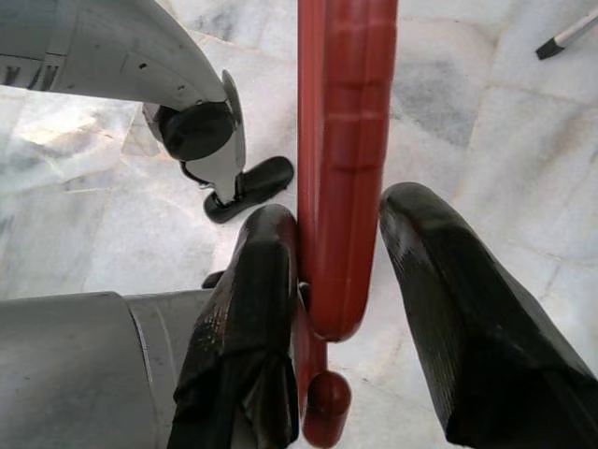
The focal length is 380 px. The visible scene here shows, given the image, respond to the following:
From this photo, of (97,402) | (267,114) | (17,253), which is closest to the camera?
(97,402)

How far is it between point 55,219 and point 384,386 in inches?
30.26

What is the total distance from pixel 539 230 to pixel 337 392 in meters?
0.661

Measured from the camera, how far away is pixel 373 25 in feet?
0.206

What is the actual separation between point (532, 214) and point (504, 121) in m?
0.173

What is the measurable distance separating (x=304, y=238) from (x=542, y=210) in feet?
2.227

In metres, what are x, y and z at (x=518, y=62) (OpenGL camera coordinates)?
(0.397, 0.290, -0.674)

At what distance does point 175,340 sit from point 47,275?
2.623 feet

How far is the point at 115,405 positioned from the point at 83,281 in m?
0.754

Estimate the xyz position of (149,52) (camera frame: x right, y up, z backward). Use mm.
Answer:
(-117, 131, -289)

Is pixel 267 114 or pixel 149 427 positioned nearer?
pixel 149 427

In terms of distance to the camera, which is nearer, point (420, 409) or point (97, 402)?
point (97, 402)

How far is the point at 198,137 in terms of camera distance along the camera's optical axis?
39.1 cm

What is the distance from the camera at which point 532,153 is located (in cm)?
64.4

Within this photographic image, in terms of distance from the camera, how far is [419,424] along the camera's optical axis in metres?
0.602

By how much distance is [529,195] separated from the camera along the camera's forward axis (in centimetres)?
63.4

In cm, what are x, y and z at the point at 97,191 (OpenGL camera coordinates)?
(-44.1, 6.6, -81.0)

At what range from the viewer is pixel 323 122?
2.67 inches

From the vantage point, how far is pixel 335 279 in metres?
0.078

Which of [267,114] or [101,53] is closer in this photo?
[101,53]

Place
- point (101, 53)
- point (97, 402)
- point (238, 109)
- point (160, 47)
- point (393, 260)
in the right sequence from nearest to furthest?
point (393, 260), point (97, 402), point (101, 53), point (160, 47), point (238, 109)

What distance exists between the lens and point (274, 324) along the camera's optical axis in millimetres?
63

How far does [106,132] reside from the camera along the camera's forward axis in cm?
82.8
